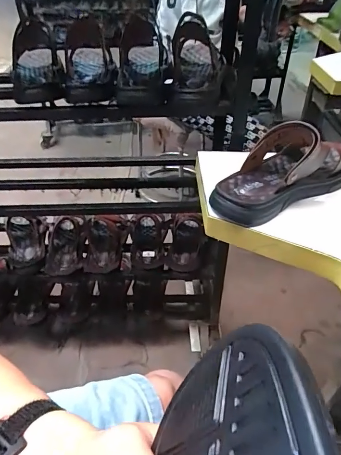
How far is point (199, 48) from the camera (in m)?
0.638
